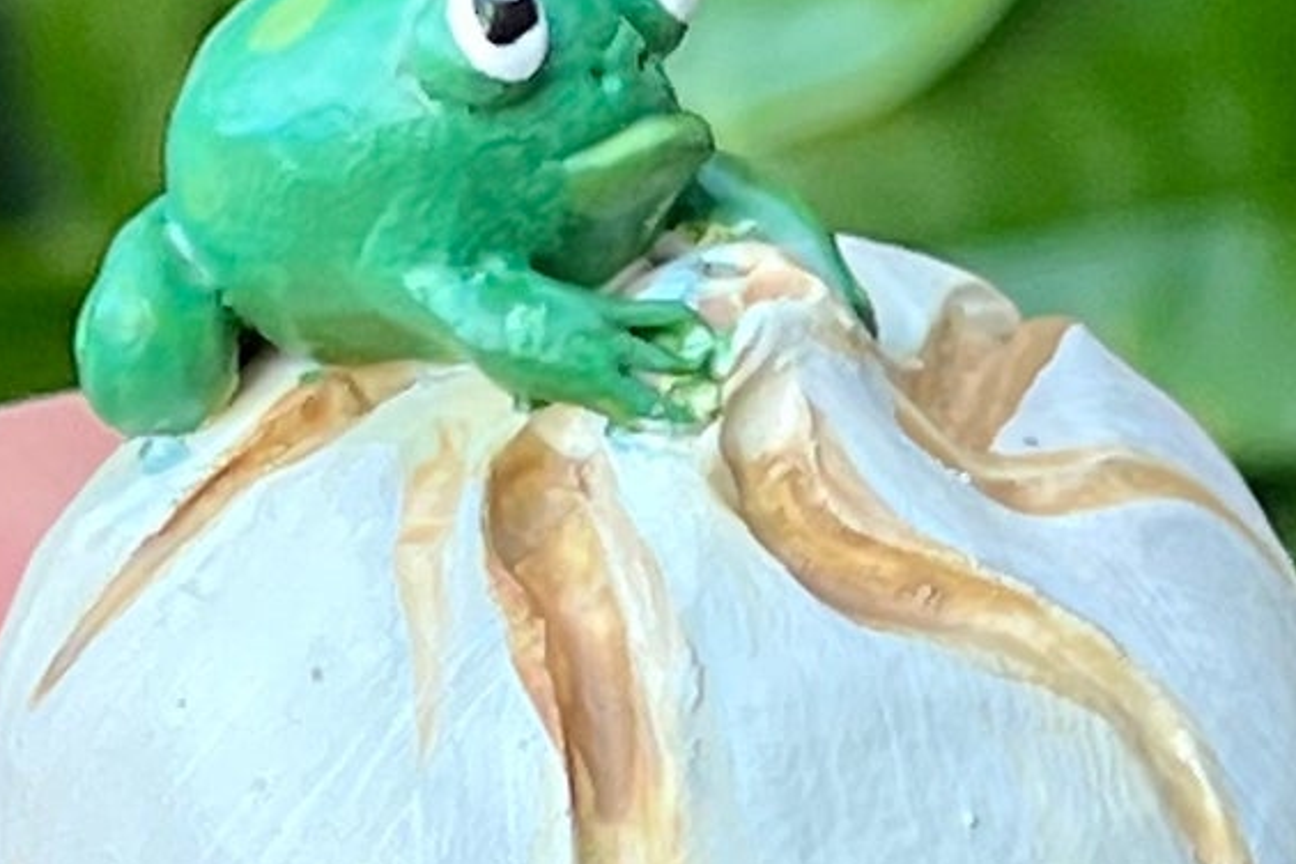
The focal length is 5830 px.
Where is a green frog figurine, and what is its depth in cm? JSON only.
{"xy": [435, 180], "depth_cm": 18.7}
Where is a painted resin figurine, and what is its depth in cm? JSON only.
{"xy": [623, 782], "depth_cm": 18.9}
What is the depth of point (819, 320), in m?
0.193
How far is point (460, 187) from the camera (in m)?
0.187
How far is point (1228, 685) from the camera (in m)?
0.193
